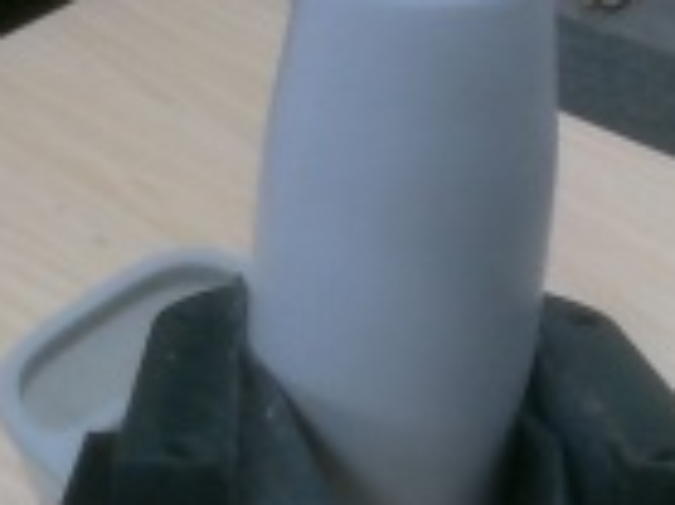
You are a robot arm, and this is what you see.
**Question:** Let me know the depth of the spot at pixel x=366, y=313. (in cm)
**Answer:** ~8.3 cm

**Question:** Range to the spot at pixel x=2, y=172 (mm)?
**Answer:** ~506 mm

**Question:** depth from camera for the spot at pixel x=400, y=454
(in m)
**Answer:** ~0.088 m

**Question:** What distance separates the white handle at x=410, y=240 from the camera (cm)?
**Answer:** ~8.0 cm

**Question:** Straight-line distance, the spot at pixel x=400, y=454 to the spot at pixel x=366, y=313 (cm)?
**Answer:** ~1.3 cm

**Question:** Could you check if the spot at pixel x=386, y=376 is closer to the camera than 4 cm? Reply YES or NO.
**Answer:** NO

